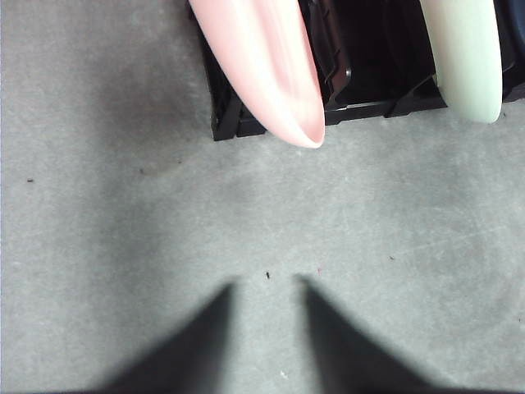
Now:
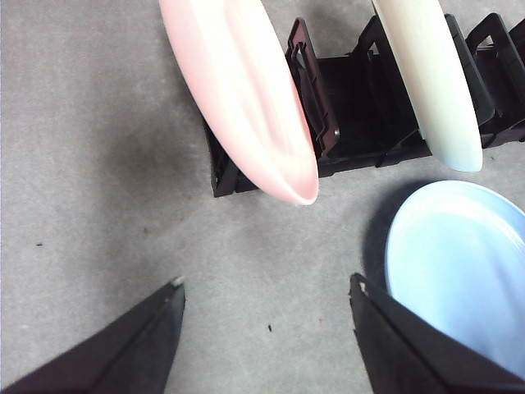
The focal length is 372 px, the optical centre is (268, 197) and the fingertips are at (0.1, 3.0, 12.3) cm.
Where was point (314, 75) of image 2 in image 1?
[327, 8]
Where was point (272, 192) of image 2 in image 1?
[280, 134]
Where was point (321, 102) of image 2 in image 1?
[333, 38]
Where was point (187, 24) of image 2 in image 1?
out of view
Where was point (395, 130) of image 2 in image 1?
[407, 78]
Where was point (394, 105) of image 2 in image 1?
[408, 49]
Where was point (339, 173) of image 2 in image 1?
[345, 122]
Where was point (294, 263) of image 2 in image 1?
[294, 212]
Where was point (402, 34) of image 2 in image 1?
out of view
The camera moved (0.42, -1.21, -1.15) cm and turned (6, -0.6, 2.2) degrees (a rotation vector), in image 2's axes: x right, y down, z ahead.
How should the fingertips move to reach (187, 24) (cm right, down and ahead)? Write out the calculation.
Match in image 1: out of view, so can't triangulate
Depth by eye ≈ 15.6 cm
Right of the camera = (x − centre x) × depth / focal length = (187 − 268) × 15.6 / 372 = -3.4 cm
Down from the camera = (y − centre y) × depth / focal length = (24 − 197) × 15.6 / 372 = -7.3 cm
Offset = (right, down, depth) − fingertips = (-3.4, -7.3, 15.6) − (0.1, 3.0, 12.3) = (-3.5, -10.3, 3.3) cm
Is that point where the fingertips would close? no
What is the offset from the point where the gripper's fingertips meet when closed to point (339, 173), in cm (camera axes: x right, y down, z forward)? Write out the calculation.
Match in image 1: (345, 122)
Lens distortion: small
Corrected for the turn = (345, 122) rotated by (-6, 0.6, -2.2) degrees = (346, 159)
Disparity in y = 159 − 173 = -14 px
Pixels from centre = 159 − 197 = -38 px
Depth = (focal length × move down − pixels from centre × move ahead) / disparity = (372 × (-1.21) − (-38) × (-1.15)) / (-14) = (-450.12 − 43.7) / (-14) = -493.82 / (-14) = 35.3 cm
Right of the camera = (x − centre x) × depth / focal length = (339 − 268) × 35.3 / 372 = 6.7 cm
Down from the camera = (y − centre y) × depth / focal length = (173 − 197) × 35.3 / 372 = -2.3 cm
Offset = (right, down, depth) − fingertips = (6.7, -2.3, 35.3) − (0.1, 3.0, 12.3) = (6.6, -5.3, 23.0) cm
Is that point where the fingertips would close? no
